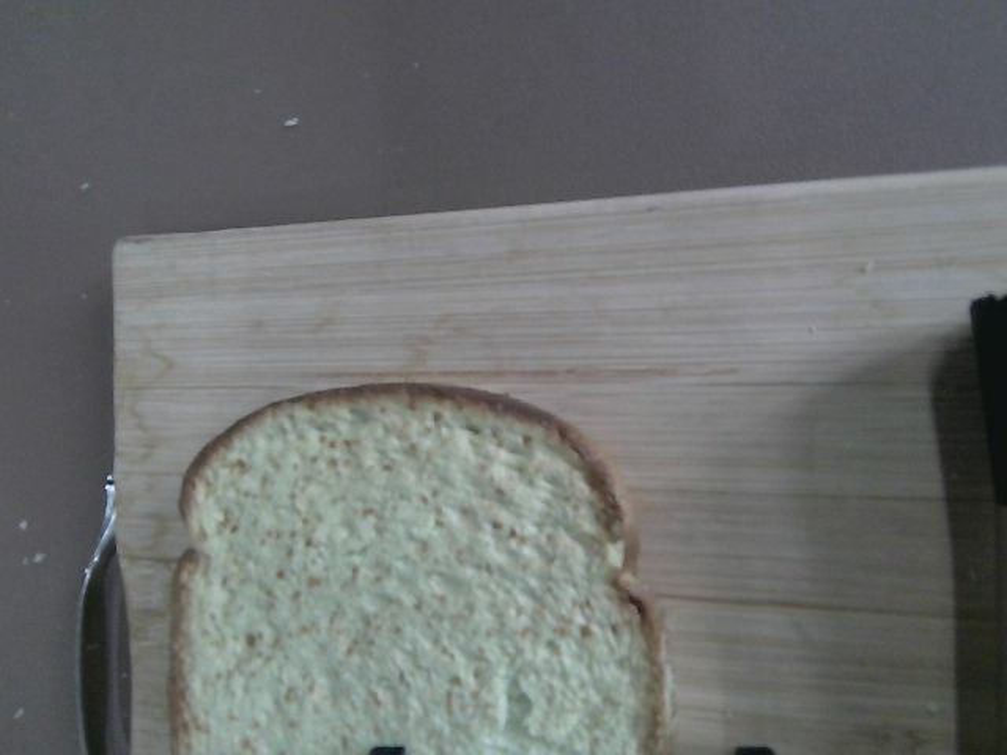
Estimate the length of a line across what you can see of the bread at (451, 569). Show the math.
Actual size ≈ 10.3 cm
Opposite edges: (178, 569), (631, 569)
Size in the image = 631 - 178 = 453 px
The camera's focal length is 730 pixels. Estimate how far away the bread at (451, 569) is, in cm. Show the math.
Distance = focal length × actual size / size in the image = 730 × 10.3 / 453 = 16.6 cm
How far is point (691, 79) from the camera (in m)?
0.173
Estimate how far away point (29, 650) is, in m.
0.224
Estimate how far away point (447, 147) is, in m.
0.190
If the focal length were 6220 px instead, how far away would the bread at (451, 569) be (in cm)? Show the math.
Distance = focal length × actual size / size in the image = 6220 × 10.3 / 453 = 141.4 cm
